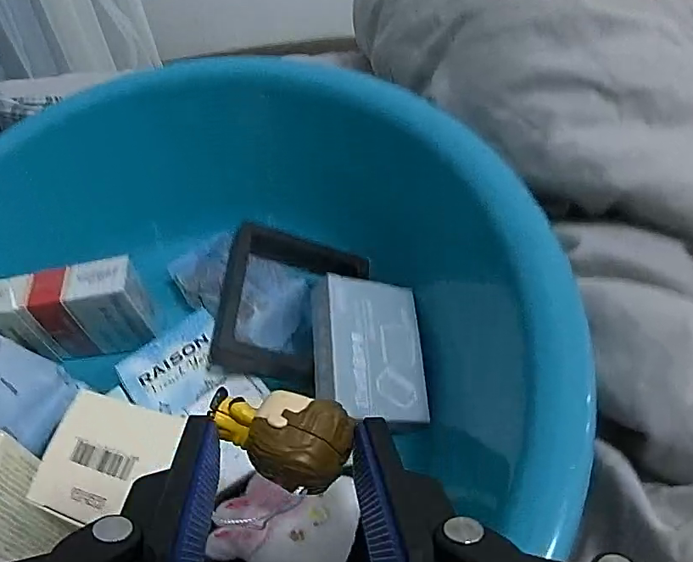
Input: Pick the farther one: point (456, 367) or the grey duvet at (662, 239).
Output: Point (456, 367) is the more distant one.
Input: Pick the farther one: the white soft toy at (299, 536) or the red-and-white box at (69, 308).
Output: The red-and-white box is the more distant one.
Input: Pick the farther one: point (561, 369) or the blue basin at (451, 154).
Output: The blue basin at (451, 154) is the more distant one.
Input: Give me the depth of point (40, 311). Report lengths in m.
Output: I'd say 0.228 metres.
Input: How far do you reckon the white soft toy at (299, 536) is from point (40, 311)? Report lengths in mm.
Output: Estimated: 179 millimetres.
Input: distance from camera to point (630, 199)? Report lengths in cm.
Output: Close to 17.8 centimetres.
